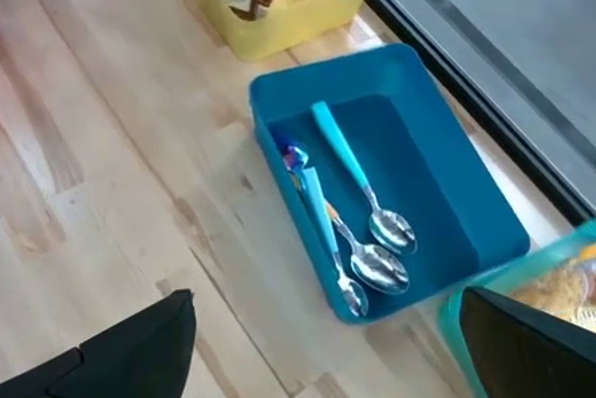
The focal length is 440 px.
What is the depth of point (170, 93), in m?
0.478
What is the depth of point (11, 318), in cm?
37.3
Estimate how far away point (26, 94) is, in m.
0.454
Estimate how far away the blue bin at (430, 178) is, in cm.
44.7
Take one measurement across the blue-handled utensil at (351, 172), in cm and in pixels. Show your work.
True span: about 17.9 cm
Edge pixels: (313, 117), (408, 254)
Span in the image = sqrt((408 - 313)^2 + (254 - 117)^2) = 167 px
